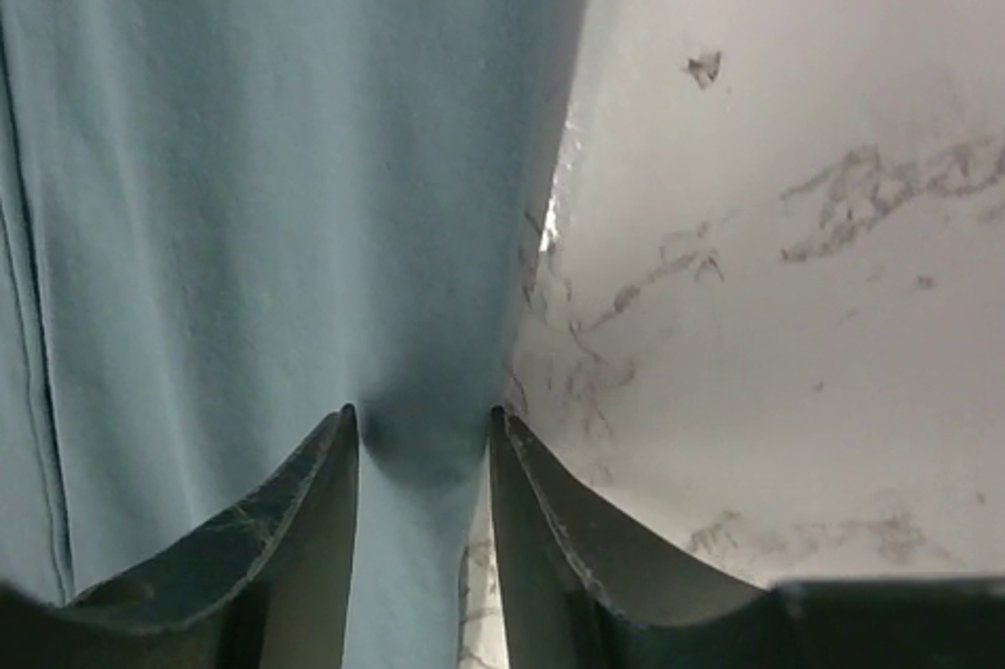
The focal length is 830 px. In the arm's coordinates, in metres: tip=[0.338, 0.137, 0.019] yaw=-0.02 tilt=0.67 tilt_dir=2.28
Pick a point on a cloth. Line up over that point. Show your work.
Cloth: at (153, 117)
Going straight down, the gripper lands at: (438, 420)
Gap right in the picture ≈ -0.059 m
Gap up in the picture ≈ 0.052 m
Picture right, in the arm's axes = (cos(yaw), sin(yaw)) = (cos(-0.02), sin(-0.02)) = (1.000, -0.020)
Picture up, in the arm's axes = (-sin(yaw), cos(yaw)) = (0.020, 1.000)
Move = gap right · picture right + gap up · picture up = -0.059 · (1.000, -0.020) + 0.052 · (0.020, 1.000) = (-0.058, 0.053) m
Goal = tip + move = (0.338, 0.137) + (-0.058, 0.053) = (0.280, 0.190) m
Length of the move = √((-0.058)² + 0.053²) = 0.079 m
Lined up before moving (within 0.02 m)? 0.079 ≥ 0.02, so no
